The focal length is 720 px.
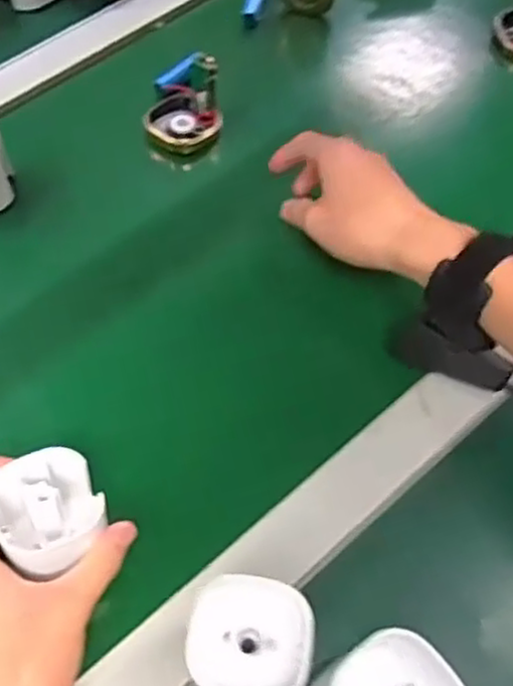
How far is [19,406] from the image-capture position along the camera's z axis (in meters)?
0.493

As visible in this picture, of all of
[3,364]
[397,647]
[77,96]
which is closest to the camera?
[397,647]

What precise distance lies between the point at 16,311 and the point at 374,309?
254 millimetres

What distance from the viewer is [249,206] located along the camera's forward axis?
1.793 ft

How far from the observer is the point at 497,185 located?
67.2cm

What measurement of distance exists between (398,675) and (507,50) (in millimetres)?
552

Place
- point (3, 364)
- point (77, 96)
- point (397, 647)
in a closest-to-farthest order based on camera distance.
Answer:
point (397, 647) → point (3, 364) → point (77, 96)

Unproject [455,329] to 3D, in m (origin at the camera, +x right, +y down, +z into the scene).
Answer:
(0.120, -0.007, 0.449)

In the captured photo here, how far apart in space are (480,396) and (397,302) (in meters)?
0.084

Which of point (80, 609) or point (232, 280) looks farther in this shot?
point (232, 280)

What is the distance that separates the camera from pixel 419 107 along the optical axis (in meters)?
0.671

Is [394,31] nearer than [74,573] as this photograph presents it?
No

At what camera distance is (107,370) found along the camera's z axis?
515 mm

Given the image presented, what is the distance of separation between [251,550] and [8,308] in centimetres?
25.6

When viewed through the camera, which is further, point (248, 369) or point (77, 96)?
point (77, 96)

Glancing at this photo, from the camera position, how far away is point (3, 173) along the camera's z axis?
53.6cm

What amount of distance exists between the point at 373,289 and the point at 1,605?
31.1 cm

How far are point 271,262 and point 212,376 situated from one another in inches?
3.63

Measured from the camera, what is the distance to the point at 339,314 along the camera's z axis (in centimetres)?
50.9

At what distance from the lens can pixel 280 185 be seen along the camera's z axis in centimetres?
55.0

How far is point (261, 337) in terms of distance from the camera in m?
0.522

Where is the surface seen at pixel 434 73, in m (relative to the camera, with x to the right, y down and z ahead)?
(0.154, -0.234, 0.666)

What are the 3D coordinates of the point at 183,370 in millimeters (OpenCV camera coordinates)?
(-53, 20, 522)
